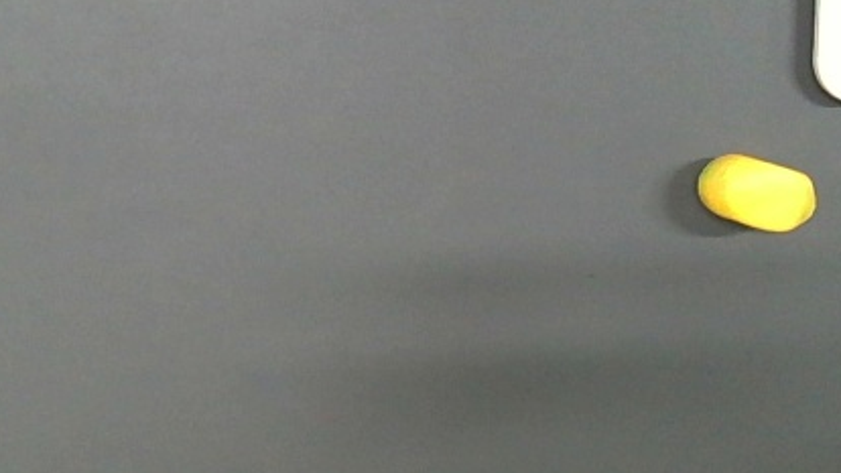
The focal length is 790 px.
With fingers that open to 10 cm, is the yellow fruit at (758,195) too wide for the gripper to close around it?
nope
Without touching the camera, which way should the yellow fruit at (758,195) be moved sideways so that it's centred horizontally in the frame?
left
